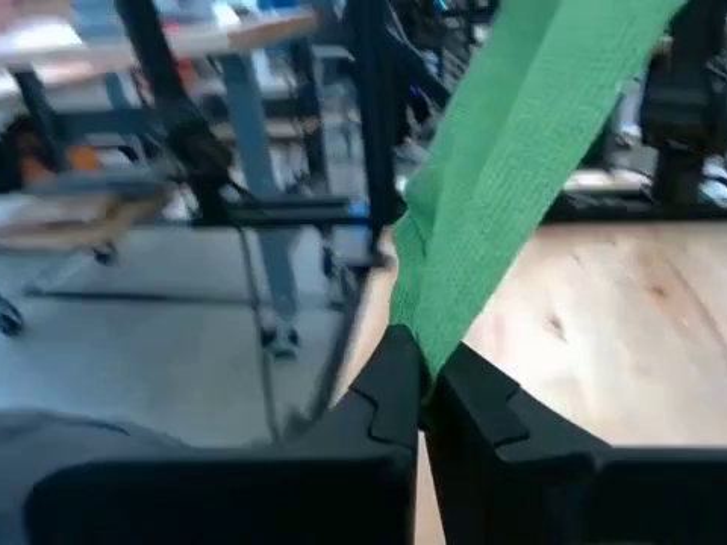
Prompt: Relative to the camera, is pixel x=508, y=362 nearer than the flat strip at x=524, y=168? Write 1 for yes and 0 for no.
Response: 0

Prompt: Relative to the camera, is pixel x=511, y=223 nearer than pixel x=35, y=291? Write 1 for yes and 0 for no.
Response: 1

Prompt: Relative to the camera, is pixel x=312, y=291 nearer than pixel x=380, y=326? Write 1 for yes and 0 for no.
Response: 0

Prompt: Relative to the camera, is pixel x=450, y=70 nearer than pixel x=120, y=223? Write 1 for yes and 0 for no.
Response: 0

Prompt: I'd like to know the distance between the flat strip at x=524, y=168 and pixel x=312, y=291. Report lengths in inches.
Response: 70.8 in or so.

